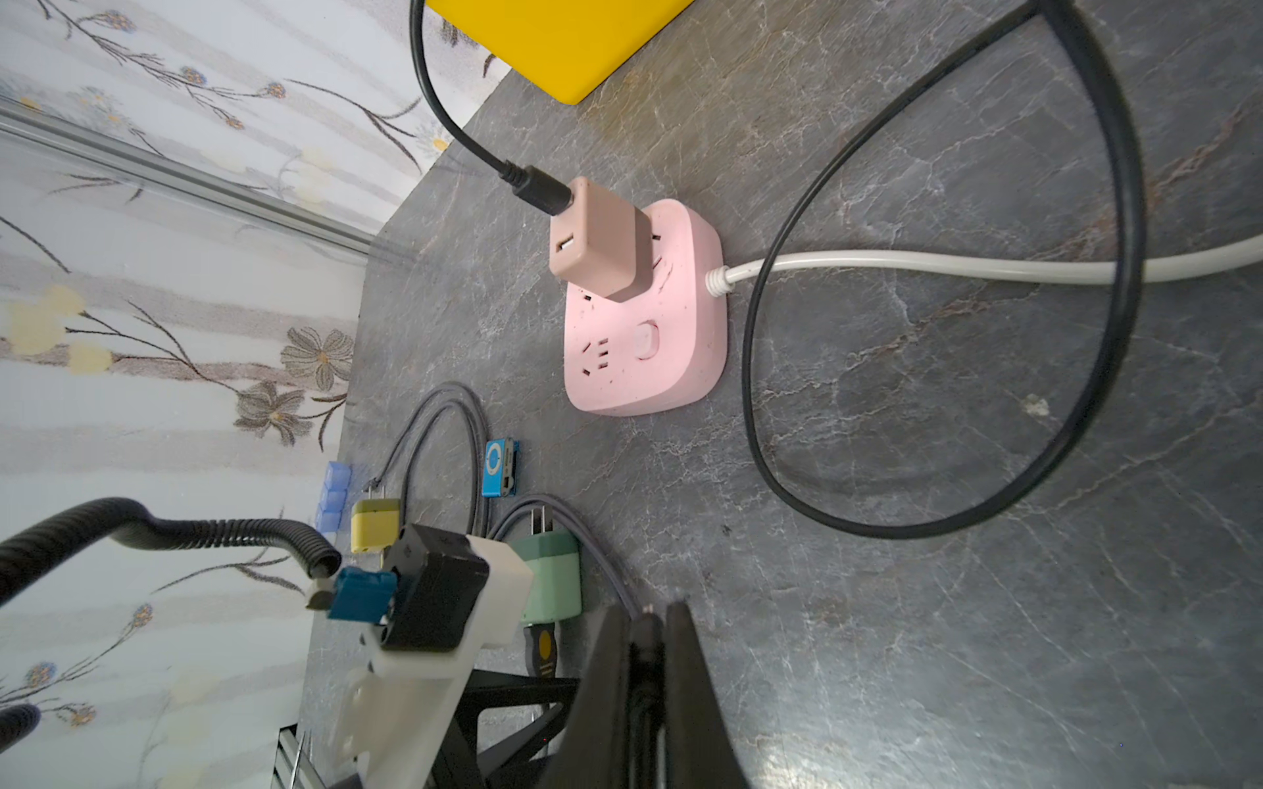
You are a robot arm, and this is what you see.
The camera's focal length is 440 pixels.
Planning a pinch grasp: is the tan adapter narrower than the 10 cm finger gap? yes
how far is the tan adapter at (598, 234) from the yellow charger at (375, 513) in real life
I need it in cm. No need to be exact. approx. 41 cm
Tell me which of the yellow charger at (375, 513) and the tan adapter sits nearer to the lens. the tan adapter
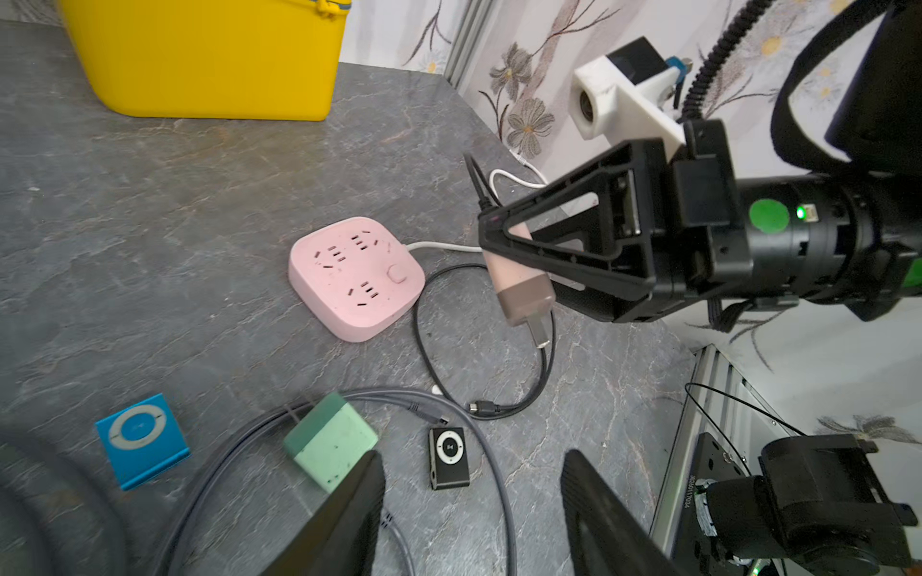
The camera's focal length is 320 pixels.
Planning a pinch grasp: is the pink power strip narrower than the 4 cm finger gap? no
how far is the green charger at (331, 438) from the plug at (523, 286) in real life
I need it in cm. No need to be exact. approx. 15 cm
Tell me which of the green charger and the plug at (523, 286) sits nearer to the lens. the plug
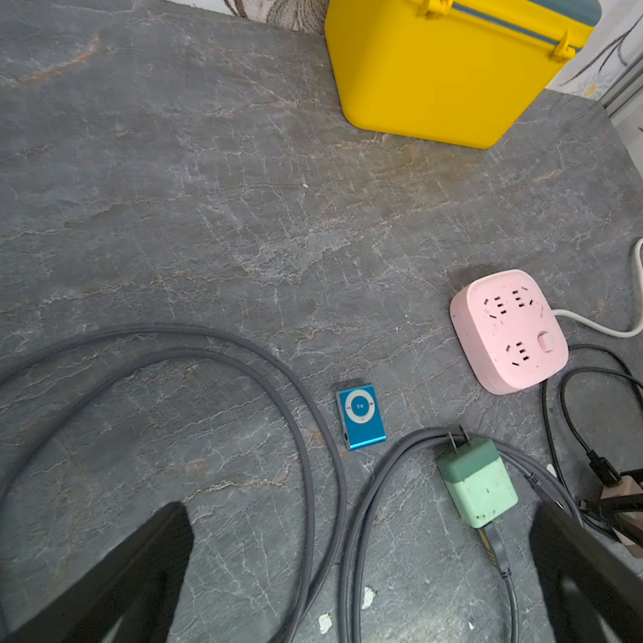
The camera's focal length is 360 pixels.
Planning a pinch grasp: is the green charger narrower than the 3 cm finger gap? no
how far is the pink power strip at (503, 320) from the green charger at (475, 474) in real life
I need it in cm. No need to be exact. approx. 13 cm
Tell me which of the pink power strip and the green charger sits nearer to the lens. the green charger
